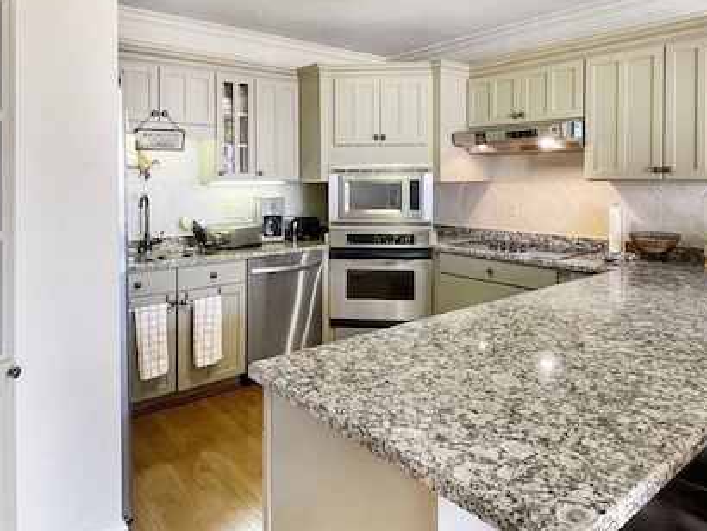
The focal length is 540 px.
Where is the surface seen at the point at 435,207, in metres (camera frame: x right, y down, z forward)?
(0.72, -0.51, 4.68)

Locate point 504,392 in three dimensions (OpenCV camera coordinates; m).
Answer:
(0.31, 0.25, 1.10)

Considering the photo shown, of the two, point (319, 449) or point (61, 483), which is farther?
point (61, 483)

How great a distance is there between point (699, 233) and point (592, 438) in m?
2.75

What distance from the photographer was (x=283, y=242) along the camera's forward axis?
4273mm

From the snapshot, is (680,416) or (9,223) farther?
(9,223)

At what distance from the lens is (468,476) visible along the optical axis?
77cm

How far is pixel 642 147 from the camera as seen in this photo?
2.99 metres

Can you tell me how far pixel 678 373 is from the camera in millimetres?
1186

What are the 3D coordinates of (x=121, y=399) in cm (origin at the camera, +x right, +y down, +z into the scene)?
(-84, 48, 204)

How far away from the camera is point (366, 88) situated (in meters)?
3.97

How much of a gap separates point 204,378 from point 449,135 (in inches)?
94.1

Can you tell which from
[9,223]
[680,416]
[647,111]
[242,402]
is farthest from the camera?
[242,402]

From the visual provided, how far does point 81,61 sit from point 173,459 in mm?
1927

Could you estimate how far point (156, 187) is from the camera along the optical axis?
3759 mm

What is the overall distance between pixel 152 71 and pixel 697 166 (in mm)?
3298

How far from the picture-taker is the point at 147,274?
10.5 feet

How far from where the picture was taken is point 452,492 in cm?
76

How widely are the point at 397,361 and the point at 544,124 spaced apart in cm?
266

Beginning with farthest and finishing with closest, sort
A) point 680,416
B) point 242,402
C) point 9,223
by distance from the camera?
point 242,402 → point 9,223 → point 680,416

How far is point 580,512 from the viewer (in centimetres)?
68

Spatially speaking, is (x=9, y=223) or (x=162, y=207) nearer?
(x=9, y=223)

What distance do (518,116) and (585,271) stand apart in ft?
3.97
